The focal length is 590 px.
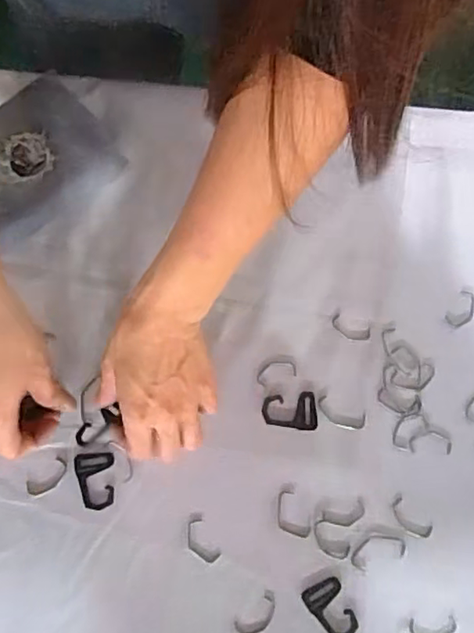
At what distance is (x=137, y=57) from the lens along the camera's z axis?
0.584 metres

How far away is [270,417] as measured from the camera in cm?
46.3

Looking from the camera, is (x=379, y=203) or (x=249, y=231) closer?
(x=249, y=231)

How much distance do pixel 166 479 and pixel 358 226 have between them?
259 millimetres

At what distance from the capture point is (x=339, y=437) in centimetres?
45.9

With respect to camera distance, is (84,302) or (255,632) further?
(84,302)

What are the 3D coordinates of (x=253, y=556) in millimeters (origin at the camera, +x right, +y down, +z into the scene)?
(12, 178, 440)

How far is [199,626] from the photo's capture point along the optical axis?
16.94 inches

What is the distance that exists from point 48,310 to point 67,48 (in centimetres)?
26.1

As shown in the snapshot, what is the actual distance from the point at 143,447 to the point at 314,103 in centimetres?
25.2

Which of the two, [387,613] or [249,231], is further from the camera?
[387,613]

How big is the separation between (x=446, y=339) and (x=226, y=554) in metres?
0.240

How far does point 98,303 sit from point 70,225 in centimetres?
7.2

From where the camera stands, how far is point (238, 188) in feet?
1.079

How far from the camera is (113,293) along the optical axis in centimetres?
48.0

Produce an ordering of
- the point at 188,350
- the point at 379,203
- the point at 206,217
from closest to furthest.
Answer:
the point at 206,217 < the point at 188,350 < the point at 379,203

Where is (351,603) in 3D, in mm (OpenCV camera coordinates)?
(84, 210, 435)

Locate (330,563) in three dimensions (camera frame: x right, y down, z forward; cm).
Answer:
(6.9, 18.4, 44.0)

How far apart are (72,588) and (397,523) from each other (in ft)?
0.814

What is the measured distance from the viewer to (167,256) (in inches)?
14.28

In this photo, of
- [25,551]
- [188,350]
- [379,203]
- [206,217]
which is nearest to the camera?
[206,217]

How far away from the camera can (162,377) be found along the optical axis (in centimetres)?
38.9

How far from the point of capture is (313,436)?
45.9 centimetres
